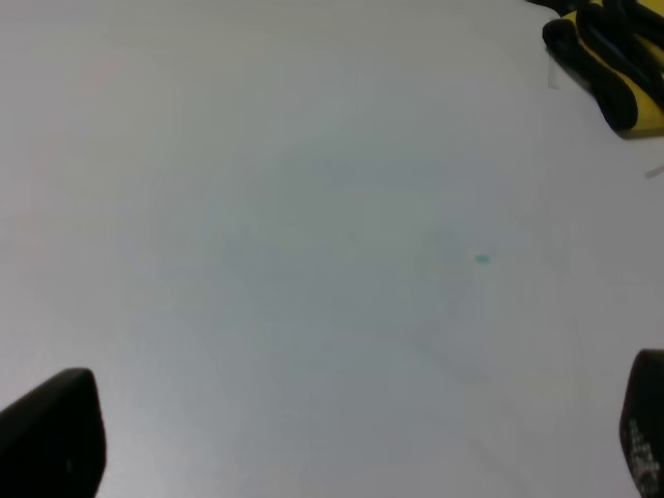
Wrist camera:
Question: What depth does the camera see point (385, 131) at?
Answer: about 46.7 centimetres

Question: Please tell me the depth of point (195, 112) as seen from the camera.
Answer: about 48.1 centimetres

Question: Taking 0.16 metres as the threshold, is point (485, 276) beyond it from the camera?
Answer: yep

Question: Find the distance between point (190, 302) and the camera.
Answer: about 37.7 centimetres

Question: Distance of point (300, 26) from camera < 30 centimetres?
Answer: nope

